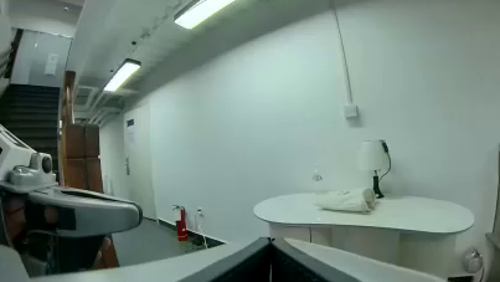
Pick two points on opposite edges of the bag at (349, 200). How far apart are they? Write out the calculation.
Physical size ≈ 34.6 cm
Edge pixels: (315, 200), (376, 200)
Size in pixels = 376 - 315 = 61 px
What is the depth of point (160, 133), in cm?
259.0
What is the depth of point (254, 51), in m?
1.675
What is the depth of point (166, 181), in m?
2.544
